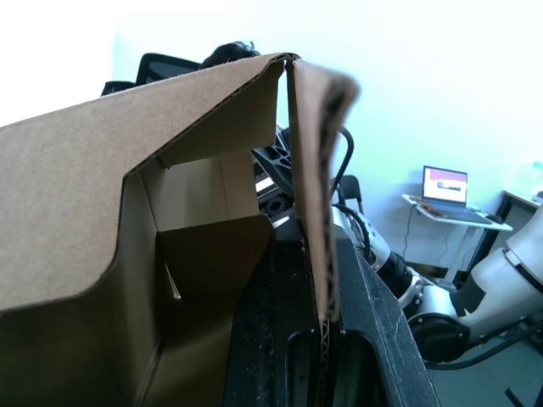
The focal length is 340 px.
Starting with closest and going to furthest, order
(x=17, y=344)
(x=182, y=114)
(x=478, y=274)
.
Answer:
1. (x=182, y=114)
2. (x=17, y=344)
3. (x=478, y=274)

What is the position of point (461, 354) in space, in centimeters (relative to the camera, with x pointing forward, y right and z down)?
(38.1, 21.9, 17.7)

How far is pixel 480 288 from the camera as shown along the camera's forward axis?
0.35 meters

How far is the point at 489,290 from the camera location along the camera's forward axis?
1.132 ft

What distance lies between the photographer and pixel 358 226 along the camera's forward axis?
380mm

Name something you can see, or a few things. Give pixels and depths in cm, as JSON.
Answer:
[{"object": "laptop", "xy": [446, 186], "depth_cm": 137.1}]

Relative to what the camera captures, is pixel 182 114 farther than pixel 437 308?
No

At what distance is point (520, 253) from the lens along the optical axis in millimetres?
333

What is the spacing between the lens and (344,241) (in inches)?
3.08

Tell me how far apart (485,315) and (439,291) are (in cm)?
5.3

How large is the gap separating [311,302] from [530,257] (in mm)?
361

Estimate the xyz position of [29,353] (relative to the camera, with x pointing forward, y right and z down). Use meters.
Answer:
(0.103, -0.077, 0.048)

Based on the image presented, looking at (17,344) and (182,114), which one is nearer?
(182,114)

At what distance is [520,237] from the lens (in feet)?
1.13

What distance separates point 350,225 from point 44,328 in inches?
12.66

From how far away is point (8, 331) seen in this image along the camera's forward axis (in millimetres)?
96

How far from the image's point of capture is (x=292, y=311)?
2.49 inches

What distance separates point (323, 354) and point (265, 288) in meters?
0.02
